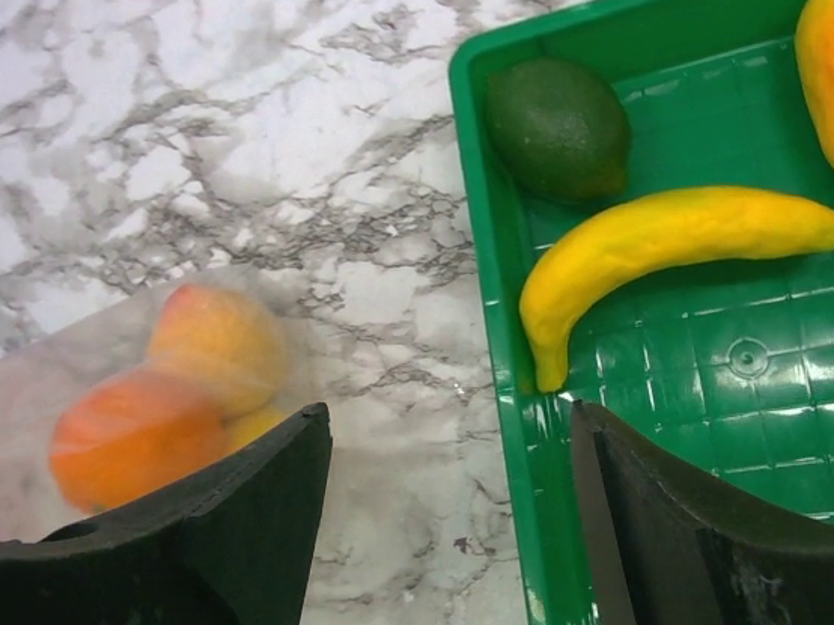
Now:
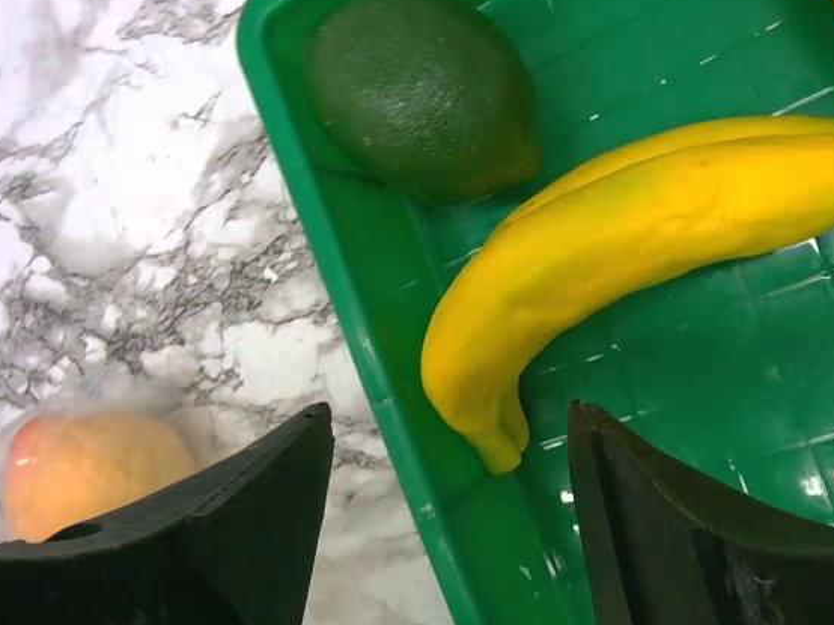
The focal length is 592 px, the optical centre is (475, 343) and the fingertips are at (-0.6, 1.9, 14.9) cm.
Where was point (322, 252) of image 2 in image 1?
[475, 203]
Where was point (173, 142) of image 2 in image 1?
[341, 123]
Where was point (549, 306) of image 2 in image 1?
[627, 257]
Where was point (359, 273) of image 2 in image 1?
[495, 223]
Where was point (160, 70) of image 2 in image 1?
[346, 72]
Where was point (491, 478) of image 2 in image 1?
[539, 393]
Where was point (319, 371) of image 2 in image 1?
[411, 307]
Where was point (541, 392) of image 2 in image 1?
[579, 348]
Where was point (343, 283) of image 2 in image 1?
[487, 226]
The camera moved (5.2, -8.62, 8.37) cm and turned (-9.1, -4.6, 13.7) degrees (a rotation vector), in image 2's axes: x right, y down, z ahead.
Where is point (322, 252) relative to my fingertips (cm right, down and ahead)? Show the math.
In image 1: (475, 203)
Lens distortion: small
Without the rotation = (475, 203) rotated by (9.1, 4.6, -13.7) degrees = (477, 98)
Shift in x = 477 - 322 = 155 px
Pixels from centre = 477 - 475 = 2 px
Depth = (focal length × move right - pixels from centre × move ahead) / shift = (592 × 5.2 - 2 × 8.37) / 155 = (3078.4 - 16.74) / 155 = 3061.66 / 155 = 19.8 cm
Right of the camera = (x - centre x) × depth / focal length = (322 - 475) × 19.8 / 592 = -5.1 cm
Down from the camera = (y - centre y) × depth / focal length = (252 - 343) × 19.8 / 592 = -3.0 cm
Offset = (right, down, depth) - fingertips = (-5.1, -3.0, 19.8) - (-0.6, 1.9, 14.9) = (-4.5, -4.9, 4.9) cm
Between the fingers? no
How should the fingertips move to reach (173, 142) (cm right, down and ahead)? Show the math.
In image 1: (341, 123)
Lens distortion: small
Without the rotation = (341, 123) rotated by (9.1, 4.6, -13.7) degrees = (320, 50)
Shift in x = 320 - 173 = 147 px
Pixels from centre = 320 - 475 = -155 px
Depth = (focal length × move right - pixels from centre × move ahead) / shift = (592 × 5.2 - (-155) × 8.37) / 147 = (3078.4 - (-1297.35)) / 147 = 4375.75 / 147 = 29.8 cm
Right of the camera ≈ -15.4 cm
Down from the camera ≈ -10.2 cm
Offset = (right, down, depth) - fingertips = (-15.4, -10.2, 29.8) - (-0.6, 1.9, 14.9) = (-14.8, -12.1, 14.9) cm
Between the fingers? no
